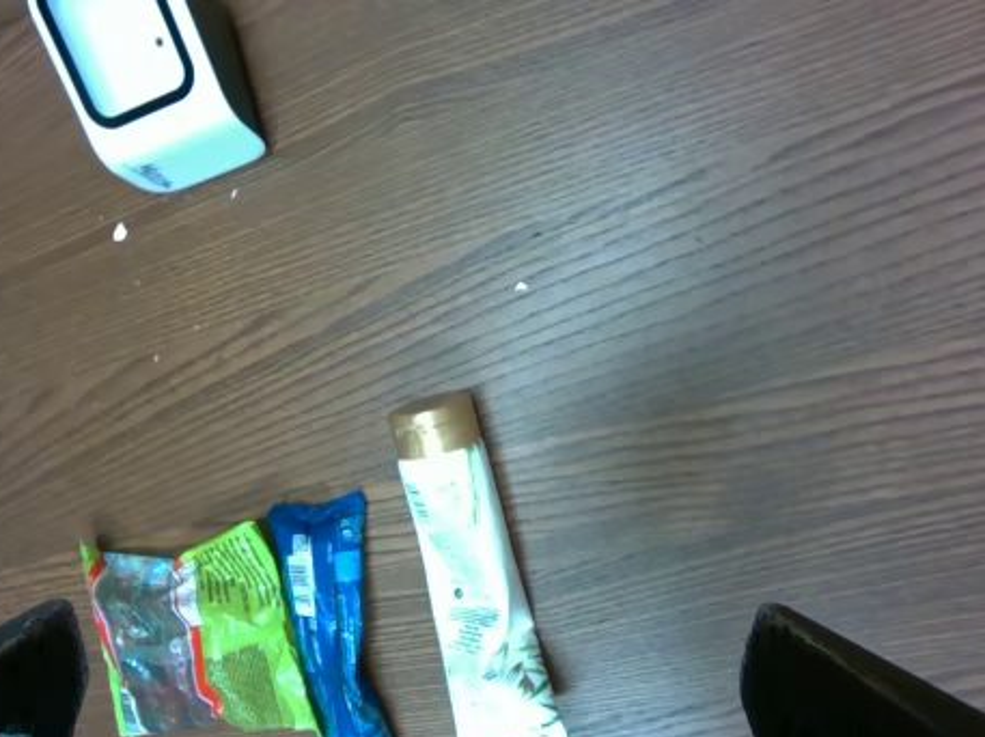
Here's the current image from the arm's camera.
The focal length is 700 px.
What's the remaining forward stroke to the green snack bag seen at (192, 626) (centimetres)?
28.0 cm.

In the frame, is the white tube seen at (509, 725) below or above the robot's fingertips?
Below.

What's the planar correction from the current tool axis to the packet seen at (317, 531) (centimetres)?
Left: 5.9 cm; down: 19.2 cm.

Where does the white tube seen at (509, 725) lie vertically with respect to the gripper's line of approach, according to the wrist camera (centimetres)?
Down: 25.9 cm.

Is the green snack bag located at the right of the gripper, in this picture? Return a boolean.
False

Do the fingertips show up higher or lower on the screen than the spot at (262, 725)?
Higher.

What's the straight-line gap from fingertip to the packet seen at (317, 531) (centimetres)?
35.0 cm.

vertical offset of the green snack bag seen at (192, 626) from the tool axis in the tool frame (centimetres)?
Down: 26.6 cm.

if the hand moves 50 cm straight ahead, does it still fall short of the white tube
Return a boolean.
False

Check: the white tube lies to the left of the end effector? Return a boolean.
False

